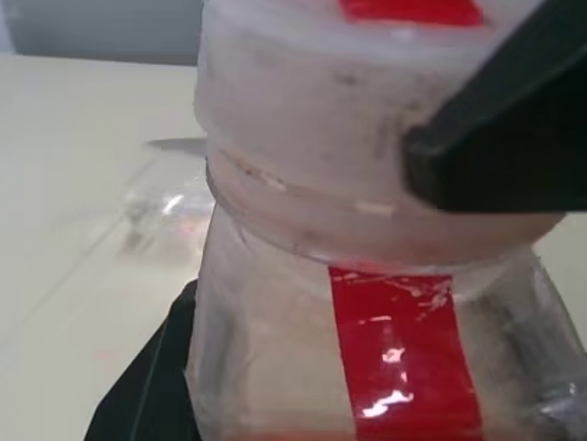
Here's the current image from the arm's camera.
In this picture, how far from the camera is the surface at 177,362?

about 66 millimeters

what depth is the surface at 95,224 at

about 375 millimeters

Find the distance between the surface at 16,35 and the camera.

about 828 millimeters

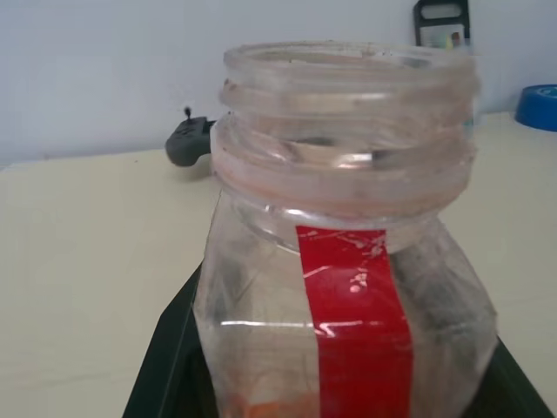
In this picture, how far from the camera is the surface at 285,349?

about 78 millimeters

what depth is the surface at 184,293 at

about 82 millimeters

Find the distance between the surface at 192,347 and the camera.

about 68 millimeters

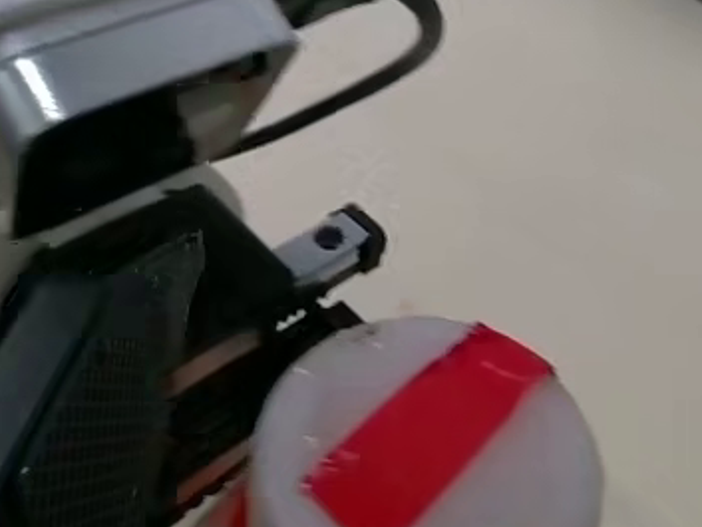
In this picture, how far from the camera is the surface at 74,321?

about 75 millimeters

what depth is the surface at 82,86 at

about 97 millimeters

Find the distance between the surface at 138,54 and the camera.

about 101 millimeters

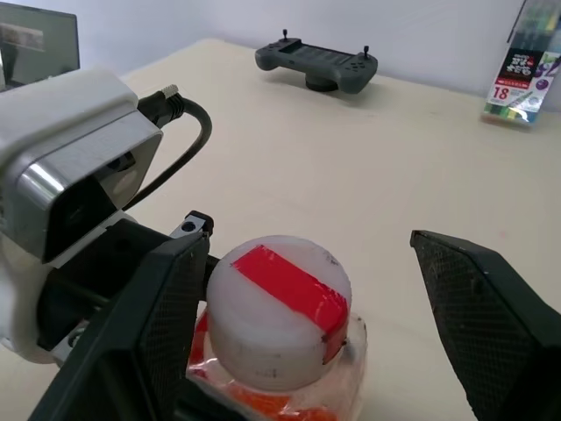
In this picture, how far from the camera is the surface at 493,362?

about 66 millimeters

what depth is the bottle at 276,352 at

about 87 millimeters

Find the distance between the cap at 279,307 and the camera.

about 89 millimeters

